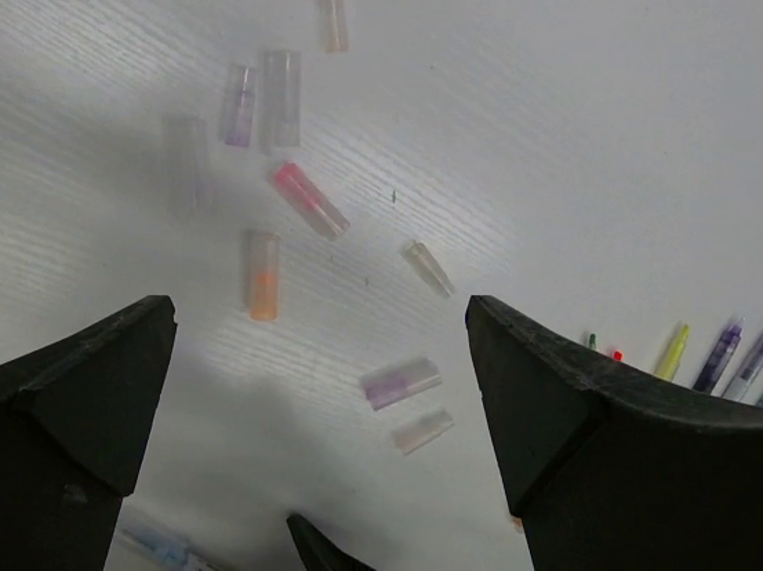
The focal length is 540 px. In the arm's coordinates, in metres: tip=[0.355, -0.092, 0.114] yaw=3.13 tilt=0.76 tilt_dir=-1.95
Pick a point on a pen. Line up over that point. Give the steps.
Pen: pixel (755, 357)
Spot straight below the gripper: (255, 243)
Offset right in the picture ~ 0.339 m
Offset up in the picture ~ -0.102 m
Picture right, in the arm's axes = (cos(yaw), sin(yaw)) = (cos(3.13), sin(3.13)) = (-1.000, 0.012)
Picture up, in the arm's axes = (-sin(yaw), cos(yaw)) = (-0.012, -1.000)
Move = offset right * picture right + offset up * picture up = 0.339 * (-1.000, 0.012) + (-0.102) * (-0.012, -1.000) = (-0.338, 0.106) m
Goal = tip + move = (0.355, -0.092) + (-0.338, 0.106) = (0.017, 0.014) m
Length of the move = sqrt((-0.338)**2 + 0.106**2) = 0.354 m
Lined up before the move (within 0.02 m)? 0.354 >= 0.02, so no
